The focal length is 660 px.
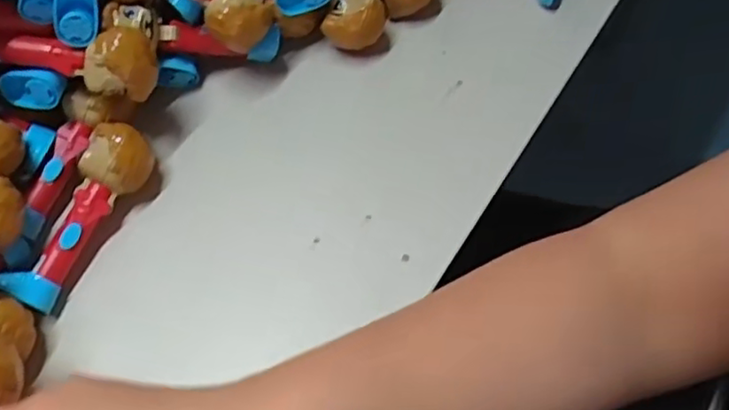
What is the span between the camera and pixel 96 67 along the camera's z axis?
0.38 m

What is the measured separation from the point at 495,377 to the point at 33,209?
0.940 feet

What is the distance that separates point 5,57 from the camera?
390 millimetres

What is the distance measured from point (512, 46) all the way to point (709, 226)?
9.82 inches

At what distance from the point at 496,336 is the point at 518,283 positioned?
0.04m

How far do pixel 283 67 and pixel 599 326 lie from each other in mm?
282

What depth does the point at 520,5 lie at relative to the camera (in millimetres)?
523

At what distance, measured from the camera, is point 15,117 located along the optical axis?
1.342 ft

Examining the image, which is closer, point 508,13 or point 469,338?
point 469,338

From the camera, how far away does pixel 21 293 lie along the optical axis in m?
0.37

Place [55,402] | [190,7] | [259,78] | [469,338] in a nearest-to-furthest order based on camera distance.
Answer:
[55,402]
[469,338]
[190,7]
[259,78]

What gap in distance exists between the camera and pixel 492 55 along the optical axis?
1.706ft

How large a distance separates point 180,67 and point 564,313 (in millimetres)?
293

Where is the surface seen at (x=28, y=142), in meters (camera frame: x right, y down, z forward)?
(-0.216, -0.040, 0.406)

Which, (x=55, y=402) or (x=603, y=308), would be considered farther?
(x=603, y=308)

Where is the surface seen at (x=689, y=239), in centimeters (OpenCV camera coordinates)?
(14.4, 1.4, 31.7)

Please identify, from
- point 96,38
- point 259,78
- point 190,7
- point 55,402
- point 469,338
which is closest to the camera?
point 55,402

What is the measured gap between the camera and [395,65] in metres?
0.51

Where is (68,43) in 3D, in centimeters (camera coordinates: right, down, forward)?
(-18.1, -9.8, 38.3)

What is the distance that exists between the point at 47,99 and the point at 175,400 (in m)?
0.23

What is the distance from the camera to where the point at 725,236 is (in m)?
0.31

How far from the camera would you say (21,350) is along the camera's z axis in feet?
1.12

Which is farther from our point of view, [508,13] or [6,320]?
[508,13]
